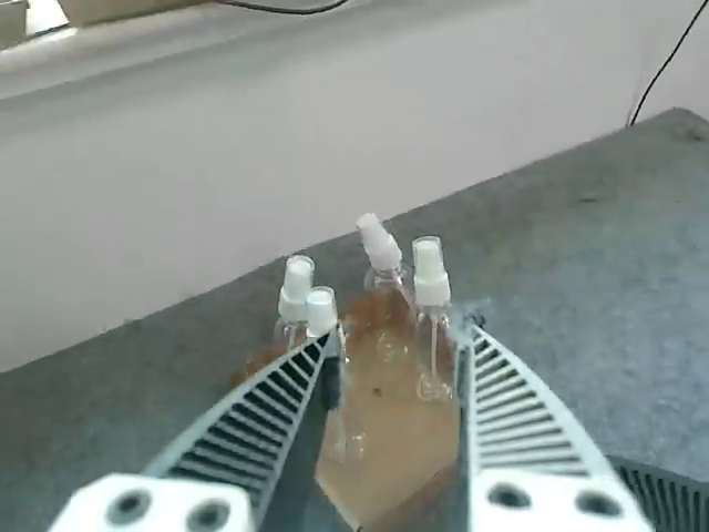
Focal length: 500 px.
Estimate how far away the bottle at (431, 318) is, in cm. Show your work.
Real size: about 2.3 cm
Edge pixels: (415, 319), (448, 318)
Size in the image = sqrt((448 - 415)^2 + (319 - 318)^2) = 33 px
Depth = focal length * real size / size in the image = 500 * 2.3 / 33 = 34.8 cm
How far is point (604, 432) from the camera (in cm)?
35.6
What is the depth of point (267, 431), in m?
0.096
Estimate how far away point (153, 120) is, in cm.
41.1
